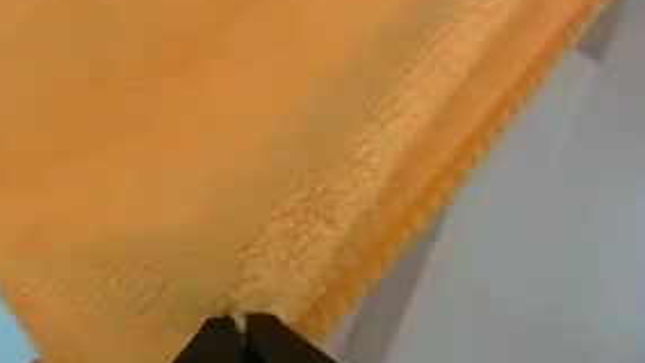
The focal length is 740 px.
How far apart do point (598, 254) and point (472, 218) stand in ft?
0.165

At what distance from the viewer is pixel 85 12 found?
0.192 meters

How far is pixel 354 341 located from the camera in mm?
236

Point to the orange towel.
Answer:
[215,302]

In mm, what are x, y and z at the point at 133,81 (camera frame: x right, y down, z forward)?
(-50, -27, 192)

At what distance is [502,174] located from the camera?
26.2 cm

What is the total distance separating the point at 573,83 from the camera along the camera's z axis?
276 mm

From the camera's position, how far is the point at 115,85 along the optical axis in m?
0.190

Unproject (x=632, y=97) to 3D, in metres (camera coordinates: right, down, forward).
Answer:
(0.105, -0.029, 0.286)

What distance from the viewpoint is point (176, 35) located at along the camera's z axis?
7.78 inches

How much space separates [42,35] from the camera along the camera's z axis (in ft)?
0.614

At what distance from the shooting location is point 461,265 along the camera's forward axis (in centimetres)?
25.3
